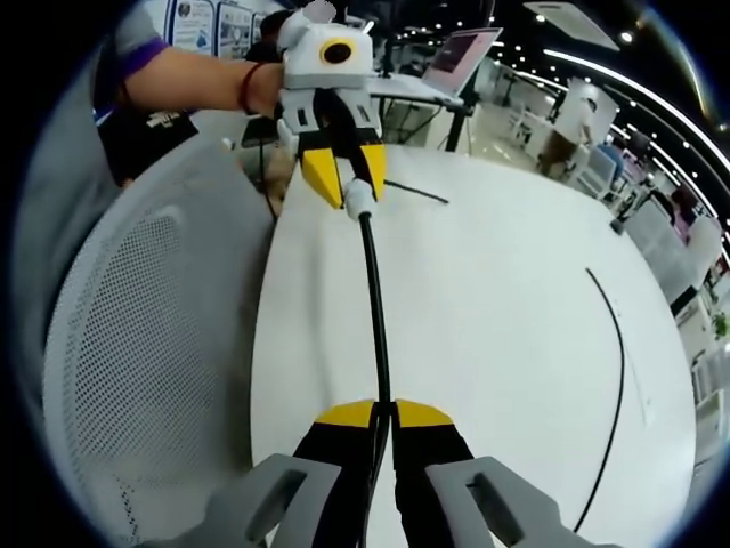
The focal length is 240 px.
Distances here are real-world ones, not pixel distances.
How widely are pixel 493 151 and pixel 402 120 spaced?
73.43 inches

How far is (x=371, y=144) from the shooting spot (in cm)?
16.4

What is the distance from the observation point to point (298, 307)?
24.0cm

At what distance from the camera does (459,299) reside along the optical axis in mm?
269

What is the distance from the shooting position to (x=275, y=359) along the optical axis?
0.204 m

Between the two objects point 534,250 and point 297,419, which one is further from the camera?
point 534,250

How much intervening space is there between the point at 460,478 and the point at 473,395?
7.16 inches

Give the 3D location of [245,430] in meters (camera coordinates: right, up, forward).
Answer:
(-0.123, -0.139, 0.175)

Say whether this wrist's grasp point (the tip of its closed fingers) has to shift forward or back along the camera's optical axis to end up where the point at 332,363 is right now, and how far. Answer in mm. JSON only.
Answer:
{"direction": "forward", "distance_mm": 84}

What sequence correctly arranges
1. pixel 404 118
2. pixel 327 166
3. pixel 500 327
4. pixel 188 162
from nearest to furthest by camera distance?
pixel 327 166, pixel 188 162, pixel 500 327, pixel 404 118

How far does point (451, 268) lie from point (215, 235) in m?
0.282

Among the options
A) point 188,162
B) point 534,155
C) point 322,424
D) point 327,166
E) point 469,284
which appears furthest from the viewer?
point 534,155

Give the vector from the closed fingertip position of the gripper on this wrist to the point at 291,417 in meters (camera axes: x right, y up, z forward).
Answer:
(-0.075, -0.051, 0.050)

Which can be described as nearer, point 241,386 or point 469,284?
point 241,386

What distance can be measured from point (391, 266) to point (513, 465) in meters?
0.263

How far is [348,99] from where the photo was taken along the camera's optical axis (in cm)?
15.7

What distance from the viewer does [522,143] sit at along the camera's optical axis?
3.159 meters

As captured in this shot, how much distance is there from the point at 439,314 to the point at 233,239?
0.820 ft

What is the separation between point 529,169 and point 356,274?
12.485 ft

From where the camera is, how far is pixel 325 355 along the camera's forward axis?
0.214m

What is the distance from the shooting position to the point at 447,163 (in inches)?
19.36

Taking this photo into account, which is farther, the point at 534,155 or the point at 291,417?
the point at 534,155

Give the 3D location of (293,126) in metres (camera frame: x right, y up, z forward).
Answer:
(-0.058, 0.114, 0.139)

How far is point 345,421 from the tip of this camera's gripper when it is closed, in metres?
0.047

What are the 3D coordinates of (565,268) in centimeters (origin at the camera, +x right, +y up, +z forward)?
(34.1, 2.9, 33.7)

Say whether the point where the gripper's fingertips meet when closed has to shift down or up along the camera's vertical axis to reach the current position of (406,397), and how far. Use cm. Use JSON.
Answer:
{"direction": "down", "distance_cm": 3.9}

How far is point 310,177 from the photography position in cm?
15.1
